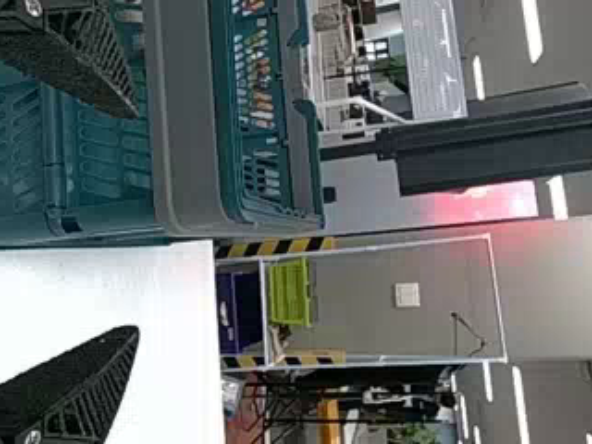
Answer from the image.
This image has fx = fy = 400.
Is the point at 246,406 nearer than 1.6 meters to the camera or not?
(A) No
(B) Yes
(A) No

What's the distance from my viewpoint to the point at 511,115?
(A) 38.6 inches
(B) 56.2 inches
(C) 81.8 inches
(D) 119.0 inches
(B) 56.2 inches

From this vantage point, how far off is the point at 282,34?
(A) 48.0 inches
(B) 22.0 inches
(B) 22.0 inches

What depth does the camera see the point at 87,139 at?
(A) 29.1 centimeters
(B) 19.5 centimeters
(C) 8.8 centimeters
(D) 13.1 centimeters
(A) 29.1 centimeters

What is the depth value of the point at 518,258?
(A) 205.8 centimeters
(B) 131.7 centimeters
(A) 205.8 centimeters

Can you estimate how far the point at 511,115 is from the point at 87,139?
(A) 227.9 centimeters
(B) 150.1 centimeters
(B) 150.1 centimeters

